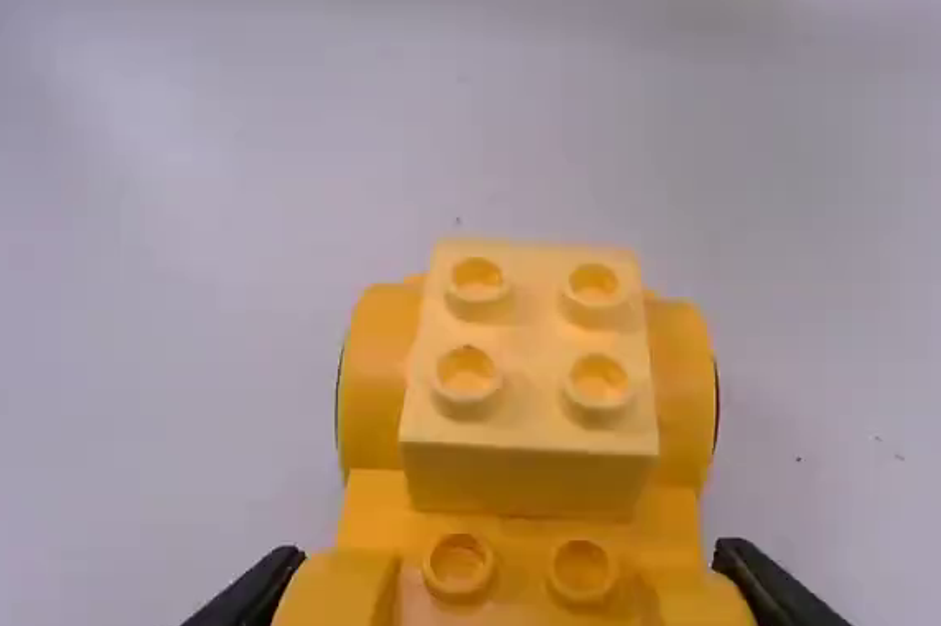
does the pale yellow block at (526, 386) fall within 3 inches of gripper tips
Yes or no? -> yes
